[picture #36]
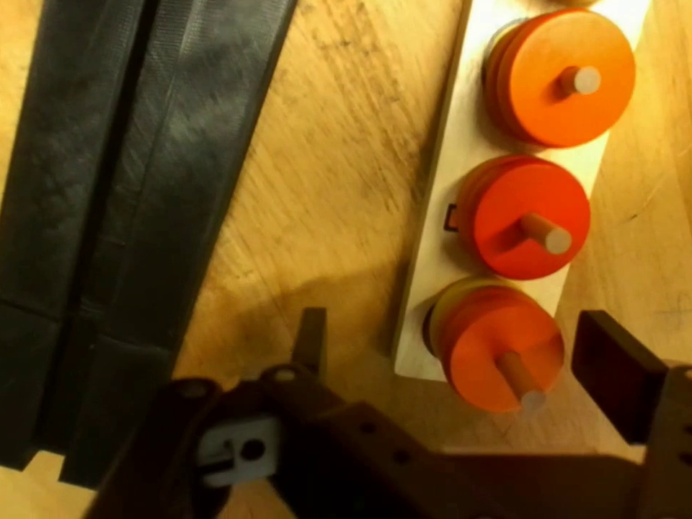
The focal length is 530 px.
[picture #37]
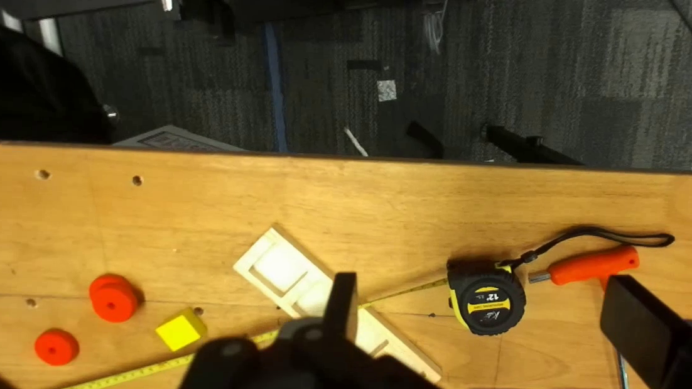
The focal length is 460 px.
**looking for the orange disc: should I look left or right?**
left

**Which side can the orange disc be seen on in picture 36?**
right

